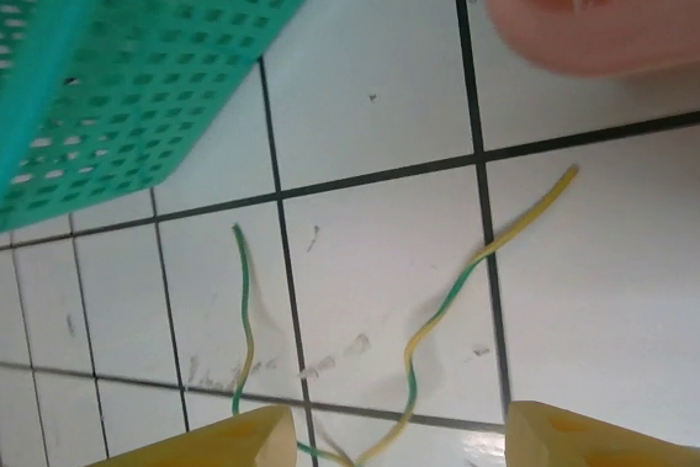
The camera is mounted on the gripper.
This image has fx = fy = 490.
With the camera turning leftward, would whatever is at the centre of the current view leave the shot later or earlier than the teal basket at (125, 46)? Earlier.
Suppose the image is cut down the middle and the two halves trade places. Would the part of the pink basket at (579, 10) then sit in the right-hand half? No.
